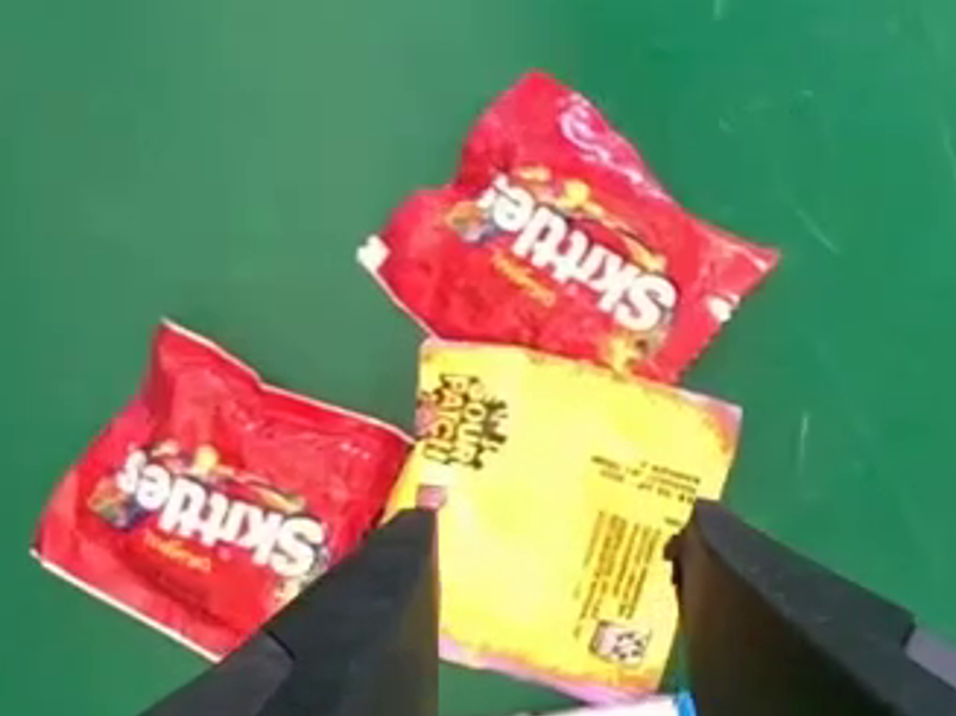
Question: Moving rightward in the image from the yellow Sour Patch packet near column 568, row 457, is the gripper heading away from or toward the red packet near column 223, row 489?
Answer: away from

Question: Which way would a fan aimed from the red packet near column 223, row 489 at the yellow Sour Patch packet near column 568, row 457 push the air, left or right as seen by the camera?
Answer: right

